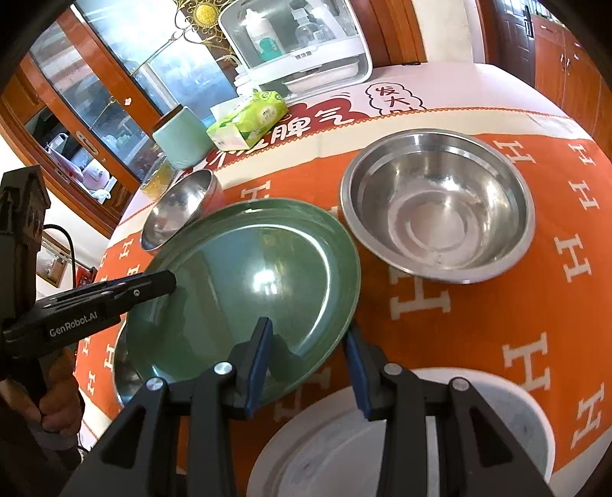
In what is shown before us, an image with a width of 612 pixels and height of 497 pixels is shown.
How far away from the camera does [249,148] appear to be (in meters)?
0.365

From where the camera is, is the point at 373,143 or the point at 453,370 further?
the point at 373,143

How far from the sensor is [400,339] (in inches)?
5.85

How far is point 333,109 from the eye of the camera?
34.8 centimetres

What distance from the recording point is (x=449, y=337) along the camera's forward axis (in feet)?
0.442

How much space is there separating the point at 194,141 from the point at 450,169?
18.42 inches

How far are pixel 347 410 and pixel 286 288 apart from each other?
87 millimetres

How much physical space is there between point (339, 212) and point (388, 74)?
43.6 cm

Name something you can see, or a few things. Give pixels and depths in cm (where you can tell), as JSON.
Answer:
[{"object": "white appliance", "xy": [302, 45]}, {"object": "red-sided steel bowl", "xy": [180, 210], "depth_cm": 26.5}, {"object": "wide steel basin", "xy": [440, 218], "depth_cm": 17.8}, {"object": "white dish", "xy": [378, 439], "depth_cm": 11.3}, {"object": "green plate", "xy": [248, 282], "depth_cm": 15.7}]

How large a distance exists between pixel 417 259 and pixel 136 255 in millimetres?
451

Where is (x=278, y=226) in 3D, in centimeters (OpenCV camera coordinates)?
(-2.1, -2.8, 17.4)

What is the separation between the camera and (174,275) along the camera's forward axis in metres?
0.170

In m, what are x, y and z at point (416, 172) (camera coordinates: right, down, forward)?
(0.101, -0.084, 0.187)

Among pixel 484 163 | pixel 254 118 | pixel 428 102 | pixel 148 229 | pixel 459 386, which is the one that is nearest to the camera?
pixel 459 386

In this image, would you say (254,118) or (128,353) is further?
(254,118)

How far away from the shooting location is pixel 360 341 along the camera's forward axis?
0.095 m

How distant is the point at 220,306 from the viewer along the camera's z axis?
152mm

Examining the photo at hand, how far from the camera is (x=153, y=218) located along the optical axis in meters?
0.255
